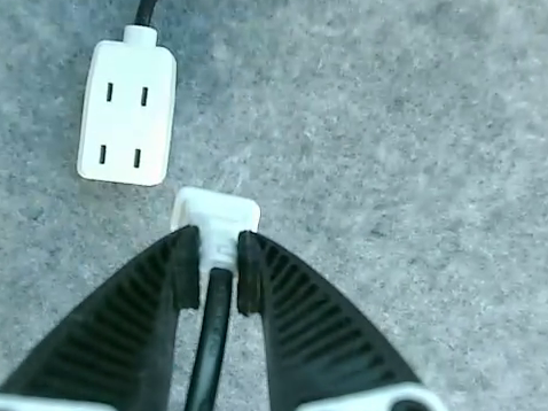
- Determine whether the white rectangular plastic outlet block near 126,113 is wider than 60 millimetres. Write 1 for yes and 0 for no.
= 0
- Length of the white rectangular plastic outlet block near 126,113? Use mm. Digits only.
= 57
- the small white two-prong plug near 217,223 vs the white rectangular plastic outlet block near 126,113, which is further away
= white rectangular plastic outlet block
